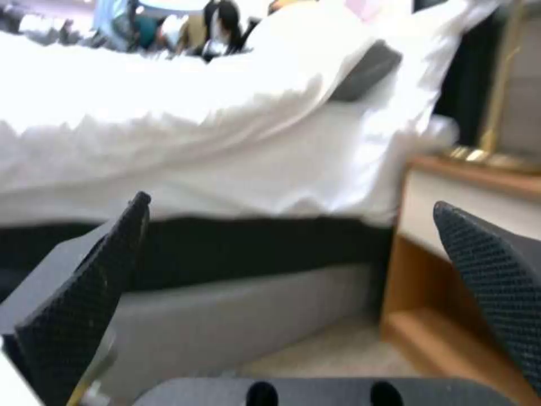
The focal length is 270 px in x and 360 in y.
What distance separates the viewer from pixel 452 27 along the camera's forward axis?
819 mm

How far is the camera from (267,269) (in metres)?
0.705

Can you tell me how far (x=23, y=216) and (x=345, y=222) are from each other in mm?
707

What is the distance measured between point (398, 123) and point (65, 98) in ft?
2.456

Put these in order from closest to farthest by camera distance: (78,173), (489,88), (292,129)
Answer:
(78,173), (292,129), (489,88)

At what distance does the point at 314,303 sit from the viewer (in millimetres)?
808

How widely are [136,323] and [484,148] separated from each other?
89.8 centimetres

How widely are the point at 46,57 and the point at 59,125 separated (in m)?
0.131

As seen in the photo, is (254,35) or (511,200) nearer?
(511,200)

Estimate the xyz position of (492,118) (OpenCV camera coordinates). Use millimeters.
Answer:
(580, -169, 710)

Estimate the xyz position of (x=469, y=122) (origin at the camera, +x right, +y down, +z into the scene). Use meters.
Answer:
(0.644, -0.197, 0.879)

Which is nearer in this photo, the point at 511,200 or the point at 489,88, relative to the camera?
the point at 511,200

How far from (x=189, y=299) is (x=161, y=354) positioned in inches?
4.38

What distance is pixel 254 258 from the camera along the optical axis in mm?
680

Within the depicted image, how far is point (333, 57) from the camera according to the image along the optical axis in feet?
2.166

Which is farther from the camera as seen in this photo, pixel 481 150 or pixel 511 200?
pixel 481 150

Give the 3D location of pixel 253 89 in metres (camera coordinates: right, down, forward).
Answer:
(-0.035, -0.172, 0.553)

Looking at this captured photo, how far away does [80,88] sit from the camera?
44.9cm

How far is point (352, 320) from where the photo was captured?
0.895 metres

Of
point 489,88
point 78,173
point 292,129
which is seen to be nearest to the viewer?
point 78,173

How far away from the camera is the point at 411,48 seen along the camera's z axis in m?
0.832

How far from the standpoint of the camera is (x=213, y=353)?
26.33 inches

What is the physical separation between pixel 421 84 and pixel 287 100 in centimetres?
49.3
